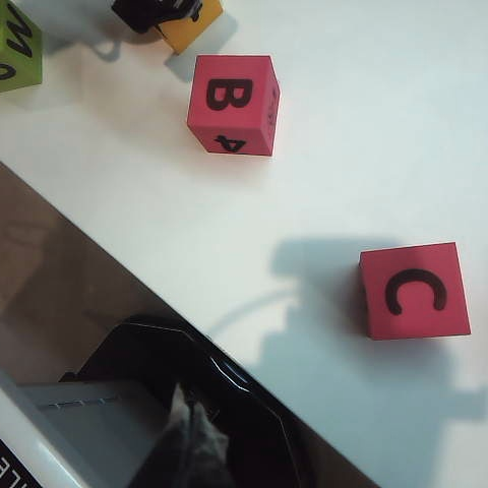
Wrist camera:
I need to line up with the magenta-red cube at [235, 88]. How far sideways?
Close to 0.2 inches to the right.
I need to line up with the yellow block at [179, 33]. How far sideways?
Close to 1.6 inches to the left.
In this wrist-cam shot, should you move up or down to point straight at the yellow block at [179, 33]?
Up, in its own frame.
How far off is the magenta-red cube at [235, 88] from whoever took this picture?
Looks like 12.0 inches.
